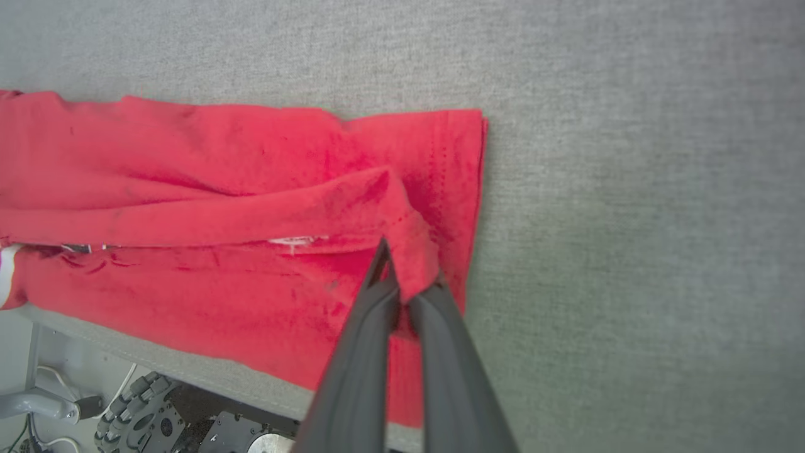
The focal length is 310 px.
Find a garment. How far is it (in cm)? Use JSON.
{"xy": [227, 205], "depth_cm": 13.5}
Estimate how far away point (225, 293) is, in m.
0.152
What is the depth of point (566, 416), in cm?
11.1
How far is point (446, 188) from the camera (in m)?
0.117
